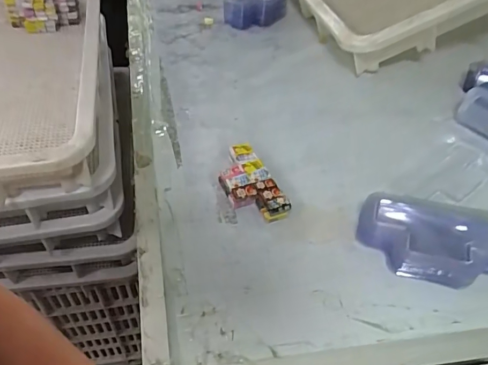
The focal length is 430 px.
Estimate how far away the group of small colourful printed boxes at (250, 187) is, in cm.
48.8
